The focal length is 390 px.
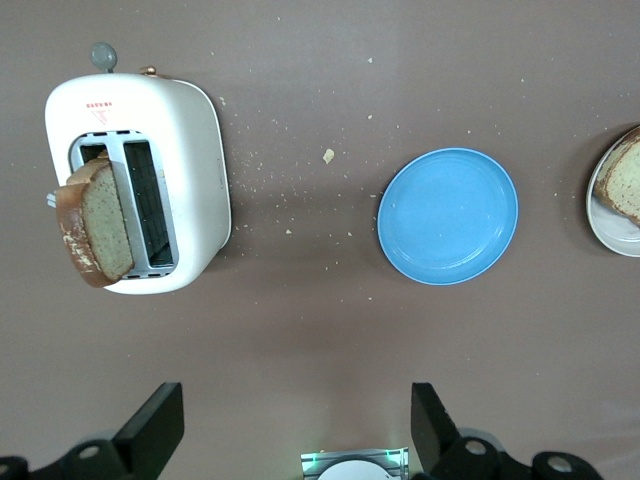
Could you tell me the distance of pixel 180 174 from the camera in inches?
14.92

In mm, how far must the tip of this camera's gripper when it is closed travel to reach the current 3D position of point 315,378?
510

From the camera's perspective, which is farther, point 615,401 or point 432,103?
point 615,401

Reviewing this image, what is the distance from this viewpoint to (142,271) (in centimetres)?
40.9

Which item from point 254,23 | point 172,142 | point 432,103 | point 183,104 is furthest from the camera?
point 432,103

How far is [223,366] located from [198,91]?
0.422 meters

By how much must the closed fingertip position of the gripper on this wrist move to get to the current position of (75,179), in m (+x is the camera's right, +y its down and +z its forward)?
(-0.205, -0.119, 0.169)

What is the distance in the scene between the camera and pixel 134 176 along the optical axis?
0.394 metres

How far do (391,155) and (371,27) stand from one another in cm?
16.2

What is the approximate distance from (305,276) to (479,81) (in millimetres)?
361

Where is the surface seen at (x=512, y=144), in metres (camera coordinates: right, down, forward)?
(0.262, -0.139, 0.534)

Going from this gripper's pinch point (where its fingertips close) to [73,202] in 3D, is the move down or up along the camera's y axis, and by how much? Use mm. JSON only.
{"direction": "up", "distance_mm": 97}

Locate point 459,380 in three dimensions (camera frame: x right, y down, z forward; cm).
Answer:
(23.2, 23.2, 65.6)

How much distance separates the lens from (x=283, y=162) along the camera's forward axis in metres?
0.533

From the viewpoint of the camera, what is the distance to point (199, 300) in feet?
1.958

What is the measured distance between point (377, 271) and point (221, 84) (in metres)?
0.340

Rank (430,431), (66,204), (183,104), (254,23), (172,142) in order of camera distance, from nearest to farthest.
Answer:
(430,431) < (66,204) < (172,142) < (183,104) < (254,23)

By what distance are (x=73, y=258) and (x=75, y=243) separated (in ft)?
0.047

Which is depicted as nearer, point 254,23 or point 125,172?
point 125,172

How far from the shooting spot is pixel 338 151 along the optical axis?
0.530 meters

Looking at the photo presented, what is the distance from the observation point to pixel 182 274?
1.338 feet

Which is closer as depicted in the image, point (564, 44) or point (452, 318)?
point (564, 44)

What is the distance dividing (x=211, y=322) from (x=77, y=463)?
52.8 cm

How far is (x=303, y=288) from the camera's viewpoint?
594 millimetres

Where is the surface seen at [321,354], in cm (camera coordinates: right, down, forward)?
(-0.3, 18.0, 63.3)

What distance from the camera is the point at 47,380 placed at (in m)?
0.636

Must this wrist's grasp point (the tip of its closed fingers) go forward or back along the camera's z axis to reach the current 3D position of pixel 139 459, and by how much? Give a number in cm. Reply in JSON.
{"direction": "back", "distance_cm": 4.8}
